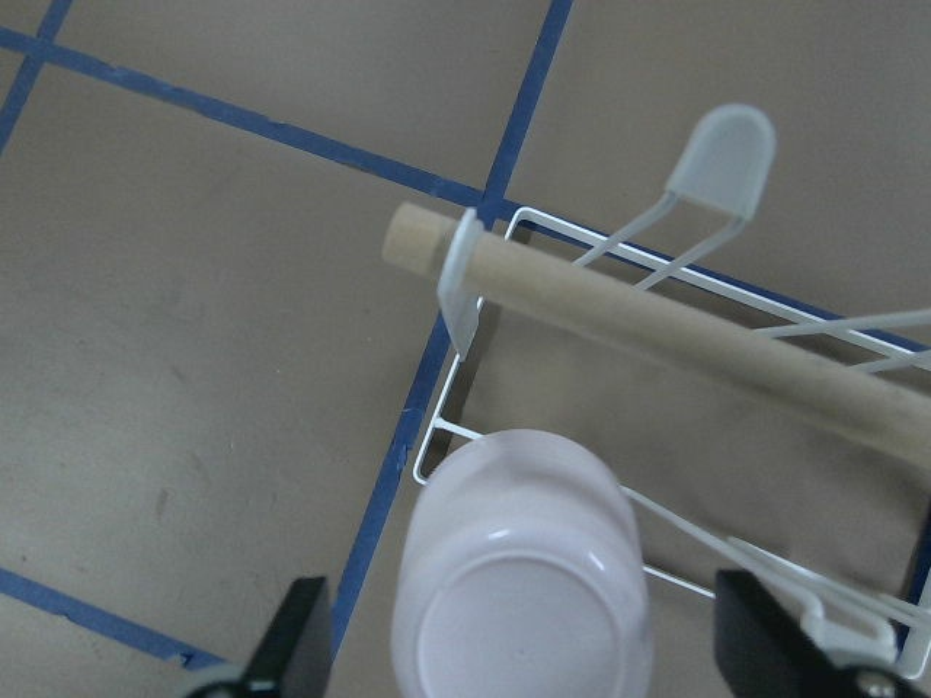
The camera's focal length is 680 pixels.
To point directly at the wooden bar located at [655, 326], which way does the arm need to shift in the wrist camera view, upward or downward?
up

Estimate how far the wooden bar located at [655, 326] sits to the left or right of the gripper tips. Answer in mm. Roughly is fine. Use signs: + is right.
26

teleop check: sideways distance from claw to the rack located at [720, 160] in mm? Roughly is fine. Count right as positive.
46

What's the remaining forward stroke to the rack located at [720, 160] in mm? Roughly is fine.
6

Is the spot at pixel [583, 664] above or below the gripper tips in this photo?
below

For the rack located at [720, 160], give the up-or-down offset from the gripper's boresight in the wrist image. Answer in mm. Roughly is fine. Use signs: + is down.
-101

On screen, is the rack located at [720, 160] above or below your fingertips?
above

